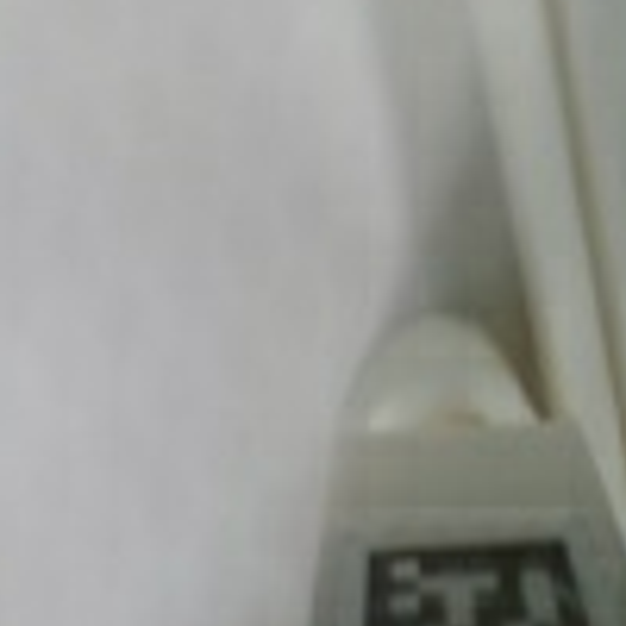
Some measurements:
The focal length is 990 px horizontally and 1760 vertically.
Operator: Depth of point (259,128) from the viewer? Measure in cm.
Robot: roughly 15.1 cm
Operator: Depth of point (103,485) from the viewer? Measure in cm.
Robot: roughly 15.7 cm
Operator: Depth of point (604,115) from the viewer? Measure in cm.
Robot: roughly 12.3 cm
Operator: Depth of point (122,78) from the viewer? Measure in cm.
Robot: roughly 15.1 cm
